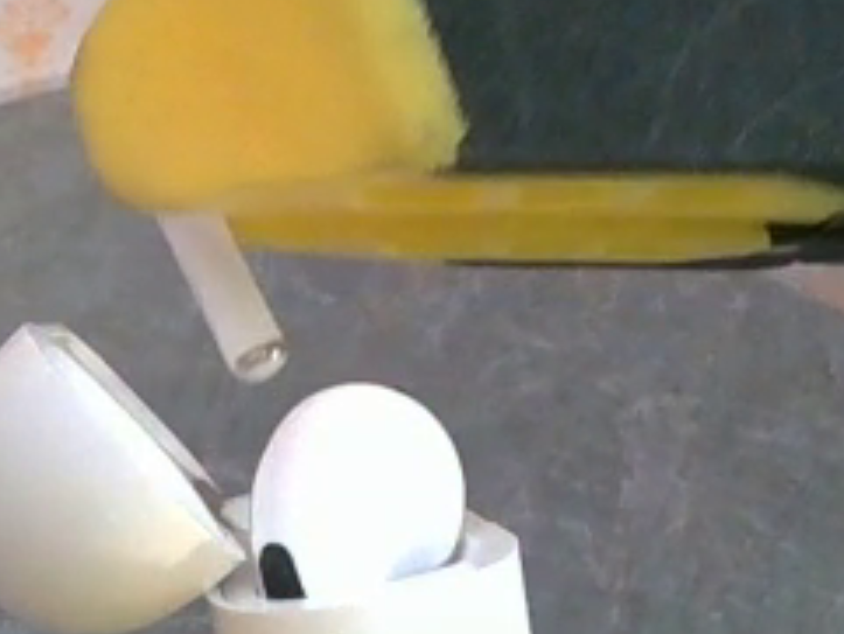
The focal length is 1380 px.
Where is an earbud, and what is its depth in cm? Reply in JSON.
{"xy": [358, 488], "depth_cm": 9.2}
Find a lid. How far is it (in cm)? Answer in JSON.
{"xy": [78, 509], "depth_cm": 8.3}
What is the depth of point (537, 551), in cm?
51.9
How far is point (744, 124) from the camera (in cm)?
9.6
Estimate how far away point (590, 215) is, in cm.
12.6
